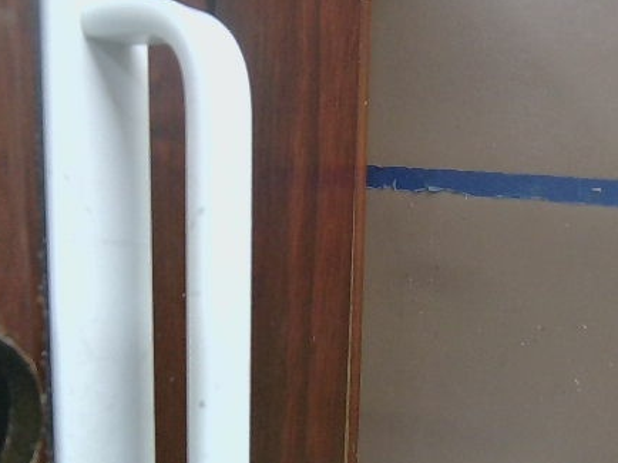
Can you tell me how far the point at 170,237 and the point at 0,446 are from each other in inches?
2.30

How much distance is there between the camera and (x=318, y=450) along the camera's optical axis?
25.1cm

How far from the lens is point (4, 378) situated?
0.399 ft

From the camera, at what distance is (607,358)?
0.793 ft

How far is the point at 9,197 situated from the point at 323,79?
13.7 cm

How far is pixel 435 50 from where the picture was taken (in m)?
0.264

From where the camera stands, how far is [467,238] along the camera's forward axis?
263mm

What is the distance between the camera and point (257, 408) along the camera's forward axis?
207 millimetres

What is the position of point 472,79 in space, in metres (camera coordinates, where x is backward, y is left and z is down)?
(-0.258, -0.063, -0.059)

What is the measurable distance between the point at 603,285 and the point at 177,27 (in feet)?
0.614

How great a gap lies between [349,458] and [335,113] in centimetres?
14.5

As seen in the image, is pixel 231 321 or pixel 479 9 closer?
pixel 231 321

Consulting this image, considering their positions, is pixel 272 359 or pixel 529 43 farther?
pixel 529 43

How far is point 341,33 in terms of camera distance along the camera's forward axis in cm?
24.5

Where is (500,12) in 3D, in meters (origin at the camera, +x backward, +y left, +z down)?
(-0.252, -0.072, -0.082)

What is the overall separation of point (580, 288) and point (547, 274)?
13 mm

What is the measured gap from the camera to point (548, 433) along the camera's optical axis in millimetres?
253

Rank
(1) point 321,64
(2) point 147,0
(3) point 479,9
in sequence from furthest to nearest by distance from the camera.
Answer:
(3) point 479,9 > (1) point 321,64 > (2) point 147,0

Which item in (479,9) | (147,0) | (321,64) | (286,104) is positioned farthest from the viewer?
(479,9)

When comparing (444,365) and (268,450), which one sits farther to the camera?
(444,365)

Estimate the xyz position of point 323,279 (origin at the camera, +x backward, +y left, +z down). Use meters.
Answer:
(-0.245, -0.006, 0.018)

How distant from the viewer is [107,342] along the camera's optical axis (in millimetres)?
137

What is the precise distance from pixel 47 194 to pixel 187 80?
0.034 metres
